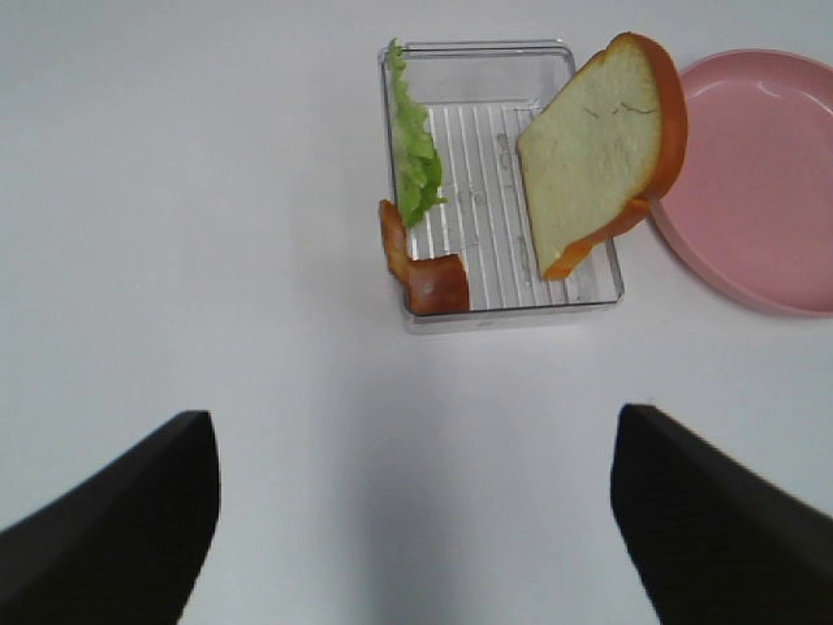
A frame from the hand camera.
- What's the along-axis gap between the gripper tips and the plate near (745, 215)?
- about 34.6 cm
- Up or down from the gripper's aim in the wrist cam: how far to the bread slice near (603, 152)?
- 1.2 cm up
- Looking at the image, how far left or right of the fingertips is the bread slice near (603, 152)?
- 11.2 cm to the right
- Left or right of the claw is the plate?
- right
